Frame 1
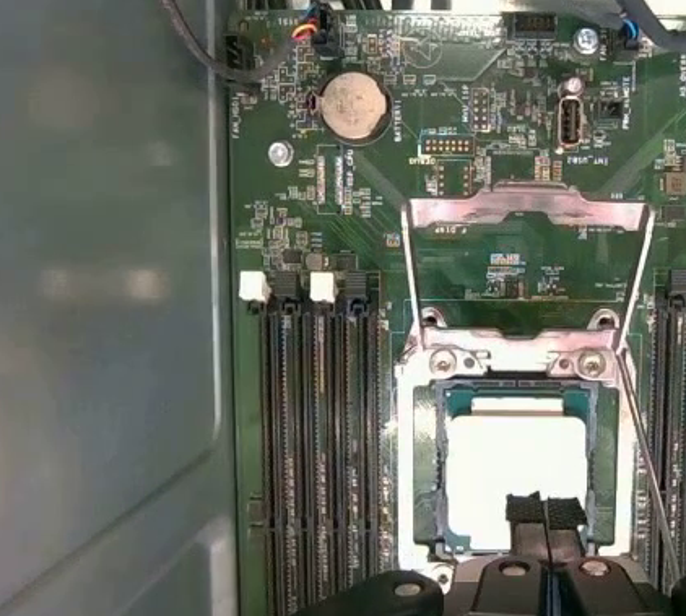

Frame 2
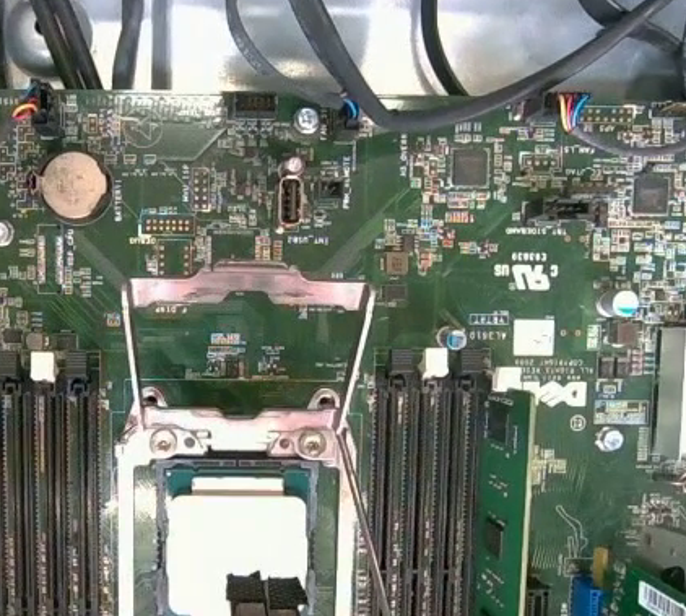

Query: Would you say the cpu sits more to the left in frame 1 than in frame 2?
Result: no
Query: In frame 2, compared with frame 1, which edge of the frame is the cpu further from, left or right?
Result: right
